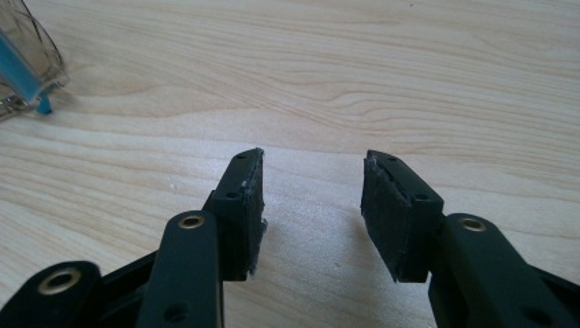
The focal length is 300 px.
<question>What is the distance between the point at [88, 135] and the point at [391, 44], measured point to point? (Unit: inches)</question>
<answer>I'd say 6.8 in.</answer>
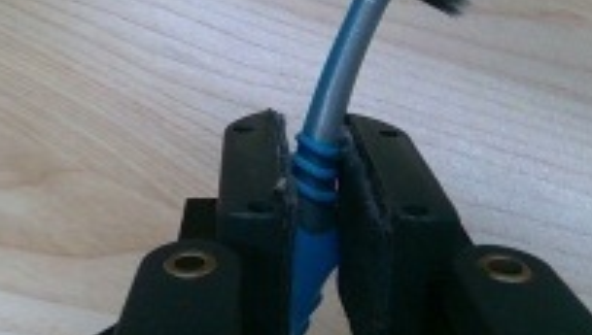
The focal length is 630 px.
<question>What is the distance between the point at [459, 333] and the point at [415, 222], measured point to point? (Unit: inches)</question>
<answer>I'd say 0.5 in.</answer>
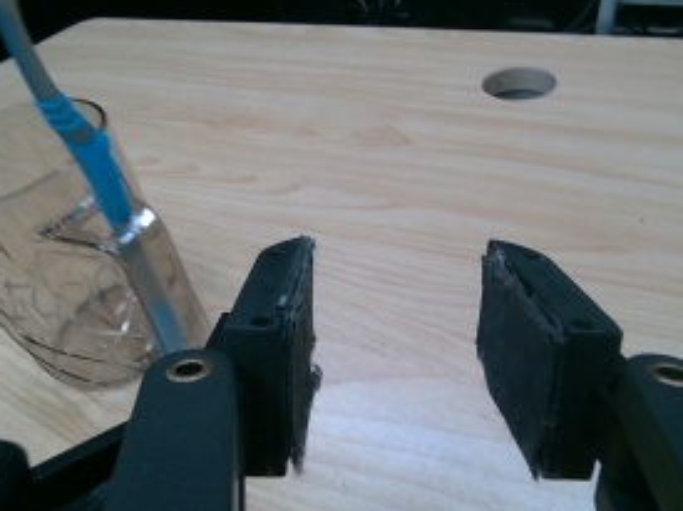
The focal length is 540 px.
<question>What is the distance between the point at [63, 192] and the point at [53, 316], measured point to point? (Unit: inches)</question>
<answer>I'd say 2.0 in.</answer>
